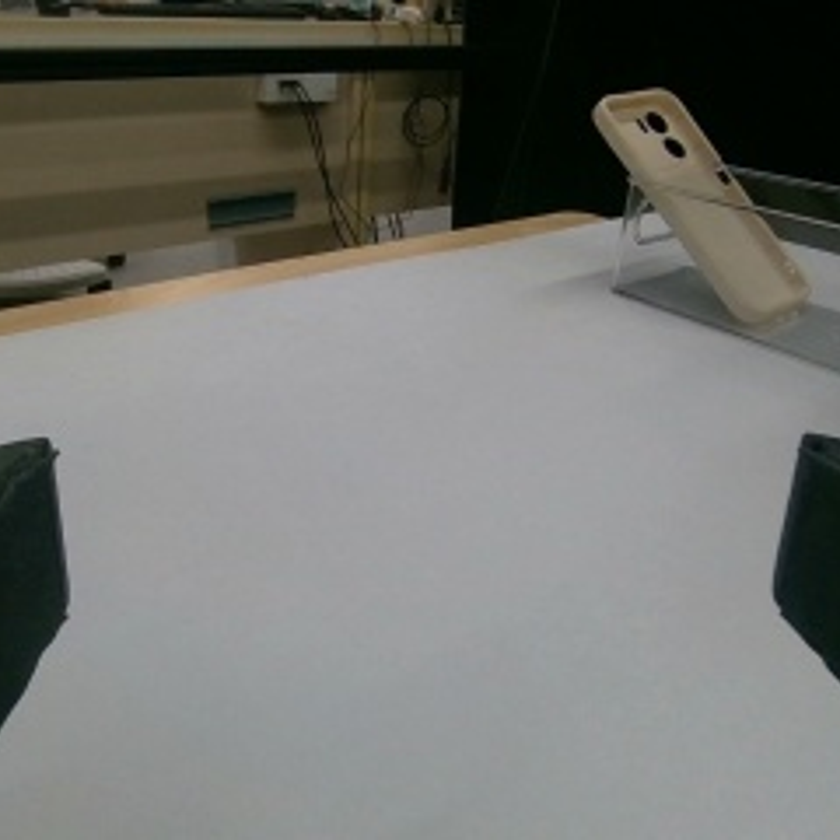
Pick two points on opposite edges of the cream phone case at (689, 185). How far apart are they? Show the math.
True size ≈ 17.4 cm
Endpoints: (625, 96), (785, 317)
Apparent size = sqrt((785 - 625)^2 + (317 - 96)^2) = 273 px
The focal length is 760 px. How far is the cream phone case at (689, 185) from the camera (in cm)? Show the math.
Depth = focal length * true size / apparent size = 760 * 17.4 / 273 = 48.4 cm
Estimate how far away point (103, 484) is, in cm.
28.9
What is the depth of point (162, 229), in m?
1.55
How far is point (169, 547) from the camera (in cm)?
25.7
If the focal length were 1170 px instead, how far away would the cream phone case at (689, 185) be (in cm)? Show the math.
Depth = focal length * true size / apparent size = 1170 * 17.4 / 273 = 74.6 cm
